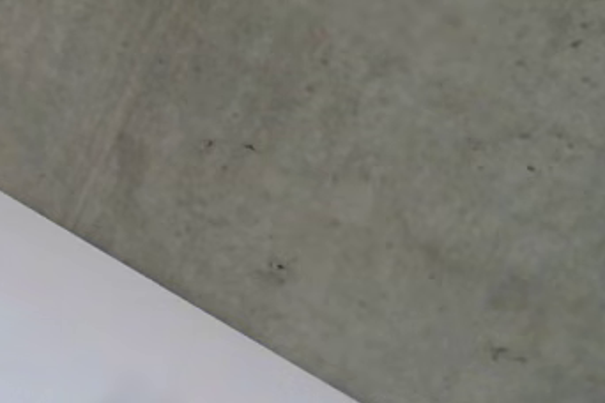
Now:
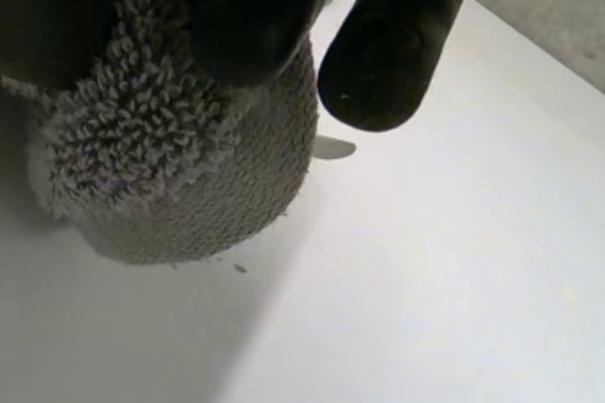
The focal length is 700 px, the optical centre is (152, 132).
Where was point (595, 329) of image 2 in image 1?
out of view
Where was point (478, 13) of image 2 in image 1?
out of view
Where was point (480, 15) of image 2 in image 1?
out of view
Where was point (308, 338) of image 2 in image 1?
out of view
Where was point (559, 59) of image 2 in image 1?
out of view
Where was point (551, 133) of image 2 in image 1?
out of view
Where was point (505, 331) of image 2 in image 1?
out of view
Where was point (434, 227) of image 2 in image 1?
out of view
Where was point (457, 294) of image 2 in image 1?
out of view
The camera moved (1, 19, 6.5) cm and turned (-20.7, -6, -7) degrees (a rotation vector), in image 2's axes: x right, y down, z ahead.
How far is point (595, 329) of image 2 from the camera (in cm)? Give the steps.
In image 1: out of view, so can't triangulate
Estimated depth ≈ 28.9 cm
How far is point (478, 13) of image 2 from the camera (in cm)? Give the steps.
In image 1: out of view, so can't triangulate
Estimated depth ≈ 58.0 cm
